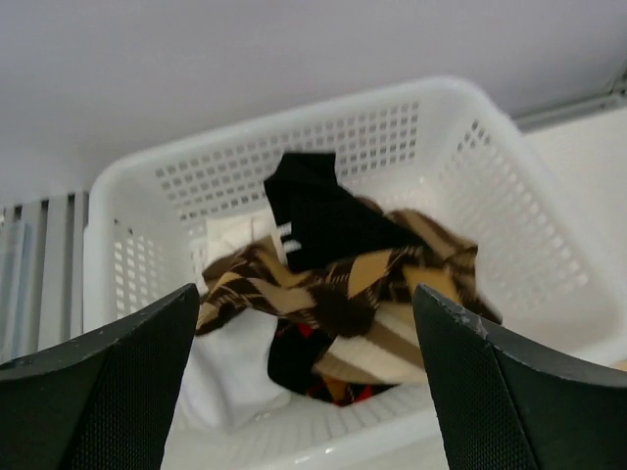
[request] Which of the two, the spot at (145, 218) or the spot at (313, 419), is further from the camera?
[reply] spot at (145, 218)
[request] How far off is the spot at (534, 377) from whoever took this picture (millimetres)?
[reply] 70
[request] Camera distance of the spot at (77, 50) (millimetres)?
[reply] 310
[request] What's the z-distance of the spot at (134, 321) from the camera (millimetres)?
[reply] 102
